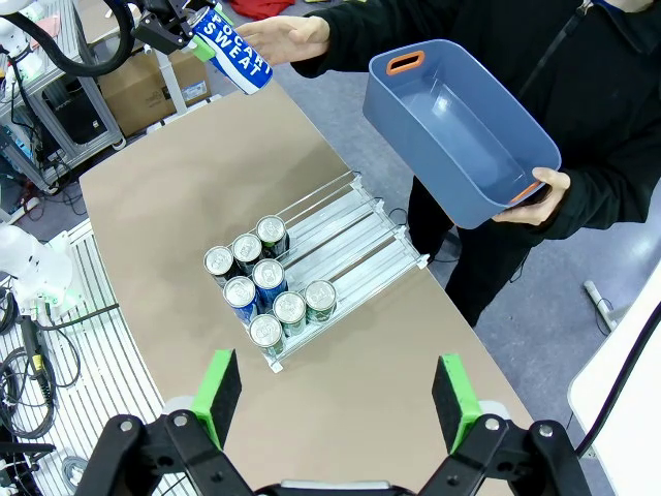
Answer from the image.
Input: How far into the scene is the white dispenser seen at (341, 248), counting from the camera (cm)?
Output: 76.0 cm
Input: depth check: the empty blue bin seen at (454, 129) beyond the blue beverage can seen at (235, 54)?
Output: yes
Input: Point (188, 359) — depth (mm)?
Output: 668 mm
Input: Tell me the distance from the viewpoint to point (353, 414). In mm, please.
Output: 646 mm
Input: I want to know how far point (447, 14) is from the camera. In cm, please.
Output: 57.5 cm
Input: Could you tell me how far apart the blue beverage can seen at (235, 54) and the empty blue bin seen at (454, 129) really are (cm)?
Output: 37.4 cm
